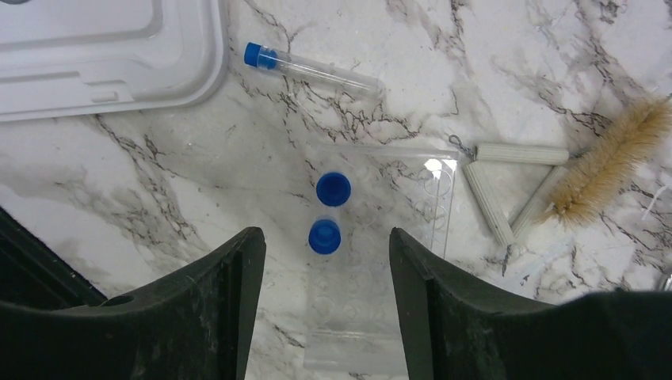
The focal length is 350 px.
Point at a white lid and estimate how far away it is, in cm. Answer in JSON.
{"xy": [108, 55], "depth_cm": 19.6}
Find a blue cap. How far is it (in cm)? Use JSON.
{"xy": [325, 233], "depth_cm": 13.5}
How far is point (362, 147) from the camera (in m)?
0.215
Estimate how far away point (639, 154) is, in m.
0.190
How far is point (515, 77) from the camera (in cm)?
20.7
